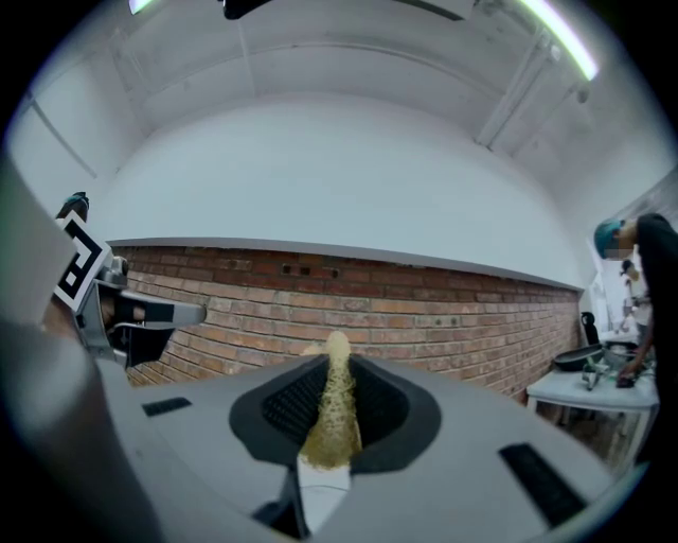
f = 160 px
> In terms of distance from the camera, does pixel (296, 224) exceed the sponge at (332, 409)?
yes
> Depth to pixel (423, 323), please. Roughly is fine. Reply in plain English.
The distance from the camera to pixel (423, 323) is 60cm.
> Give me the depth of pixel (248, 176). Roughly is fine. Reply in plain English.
Along the camera's viewing axis, pixel (248, 176) is 59cm out.
